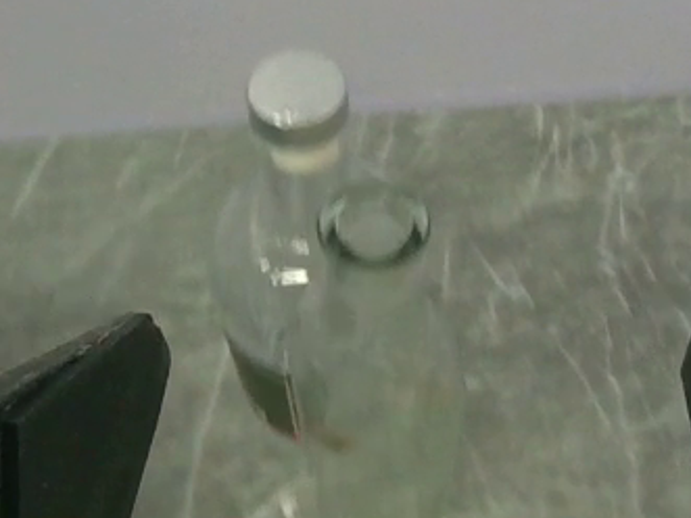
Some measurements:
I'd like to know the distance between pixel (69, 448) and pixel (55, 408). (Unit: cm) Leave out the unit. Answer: 0.7
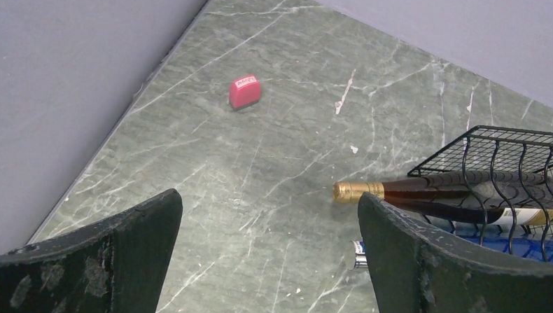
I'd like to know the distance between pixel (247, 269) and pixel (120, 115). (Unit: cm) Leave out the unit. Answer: 27.9
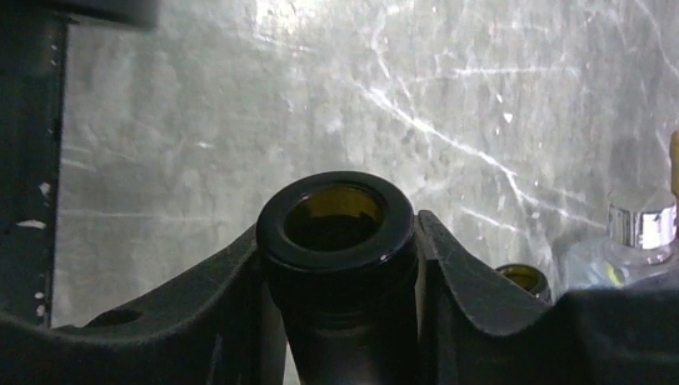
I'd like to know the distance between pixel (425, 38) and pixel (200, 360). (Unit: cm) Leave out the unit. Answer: 20.9
